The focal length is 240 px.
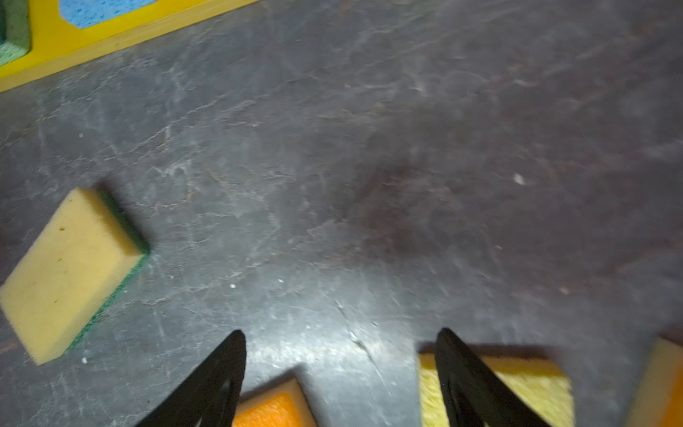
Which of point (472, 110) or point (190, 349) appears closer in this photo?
point (472, 110)

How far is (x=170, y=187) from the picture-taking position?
0.190 m

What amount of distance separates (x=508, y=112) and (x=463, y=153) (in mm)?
34

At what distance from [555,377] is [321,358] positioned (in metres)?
0.131

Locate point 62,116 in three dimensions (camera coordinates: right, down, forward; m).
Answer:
(-0.244, -0.075, 0.212)

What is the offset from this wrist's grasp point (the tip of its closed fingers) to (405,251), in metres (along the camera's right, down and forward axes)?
(0.045, -0.024, 0.060)

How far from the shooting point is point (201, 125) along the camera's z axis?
18.6 centimetres

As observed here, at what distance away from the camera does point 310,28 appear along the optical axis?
171 mm

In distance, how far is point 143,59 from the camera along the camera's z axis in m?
0.197

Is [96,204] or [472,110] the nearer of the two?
[472,110]

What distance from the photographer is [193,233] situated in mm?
185

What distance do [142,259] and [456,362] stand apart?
0.222 metres

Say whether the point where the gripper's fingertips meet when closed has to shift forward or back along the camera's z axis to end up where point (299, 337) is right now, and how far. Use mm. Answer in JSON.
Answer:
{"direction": "forward", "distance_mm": 71}

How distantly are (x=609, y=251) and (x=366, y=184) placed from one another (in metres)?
0.142

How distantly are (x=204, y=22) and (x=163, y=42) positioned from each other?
0.126 ft

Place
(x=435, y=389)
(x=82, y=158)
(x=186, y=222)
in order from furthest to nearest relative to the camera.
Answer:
(x=82, y=158) > (x=186, y=222) > (x=435, y=389)

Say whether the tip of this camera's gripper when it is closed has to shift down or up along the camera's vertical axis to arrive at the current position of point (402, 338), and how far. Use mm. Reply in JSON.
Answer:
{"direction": "down", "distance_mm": 28}

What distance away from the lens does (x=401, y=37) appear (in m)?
0.159

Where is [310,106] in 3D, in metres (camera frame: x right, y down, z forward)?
(-0.019, -0.067, 0.169)

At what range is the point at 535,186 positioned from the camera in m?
0.142

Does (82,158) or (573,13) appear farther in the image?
(82,158)

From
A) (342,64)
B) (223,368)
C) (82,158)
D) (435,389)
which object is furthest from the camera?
(82,158)

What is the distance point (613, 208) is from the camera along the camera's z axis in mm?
135

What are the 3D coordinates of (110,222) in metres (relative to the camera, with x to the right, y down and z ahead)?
(-0.173, 0.011, 0.182)

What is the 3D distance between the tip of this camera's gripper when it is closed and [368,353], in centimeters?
7.7

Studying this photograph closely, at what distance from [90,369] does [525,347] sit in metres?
0.330

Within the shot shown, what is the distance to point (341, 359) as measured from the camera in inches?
6.30
